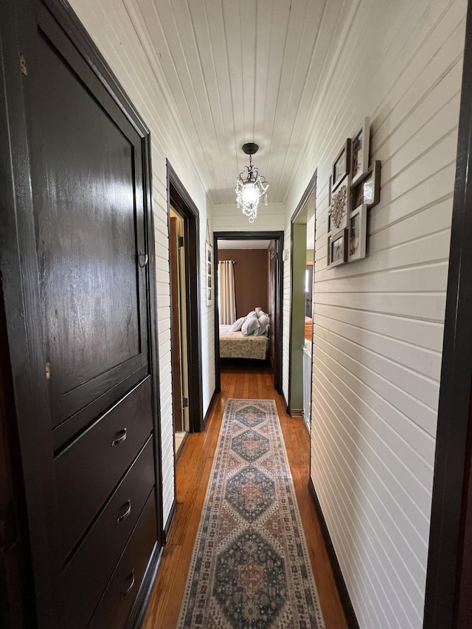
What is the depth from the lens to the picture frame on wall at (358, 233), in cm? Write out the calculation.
Edges: (358, 206), (357, 260)
Physical span parallel to the image plane ≈ 22.2 cm
Span in the image = √((358 − 357)² + (260 − 206)²) = 54 px
Focal length ≈ 250 px
Depth = focal length × physical span / span in the image = 250 × 22.2 / 54 = 102.8 cm
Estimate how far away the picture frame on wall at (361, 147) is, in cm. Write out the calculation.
Edges: (364, 119), (361, 179)
Physical span parallel to the image plane ≈ 23.7 cm
Span in the image = √((364 − 361)² + (179 − 119)²) = 60 px
Depth = focal length × physical span / span in the image = 250 × 23.7 / 60 = 98.8 cm
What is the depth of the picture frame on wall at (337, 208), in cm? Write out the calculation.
Edges: (348, 175), (330, 234)
Physical span parallel to the image plane ≈ 28.9 cm
Span in the image = √((348 − 330)² + (234 − 175)²) = 62 px
Depth = focal length × physical span / span in the image = 250 × 28.9 / 62 = 116.5 cm
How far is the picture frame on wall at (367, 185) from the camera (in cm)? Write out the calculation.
Edges: (373, 162), (372, 207)
Physical span parallel to the image plane ≈ 16.4 cm
Span in the image = √((373 − 372)² + (207 − 162)²) = 45 px
Depth = focal length × physical span / span in the image = 250 × 16.4 / 45 = 91.1 cm
